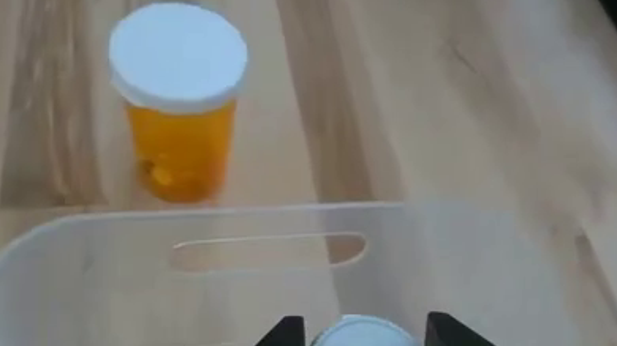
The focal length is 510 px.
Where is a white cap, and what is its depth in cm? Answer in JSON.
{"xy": [177, 46], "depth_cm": 16.7}
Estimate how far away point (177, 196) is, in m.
0.214
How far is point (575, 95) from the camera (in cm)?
29.7
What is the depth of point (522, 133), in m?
0.274
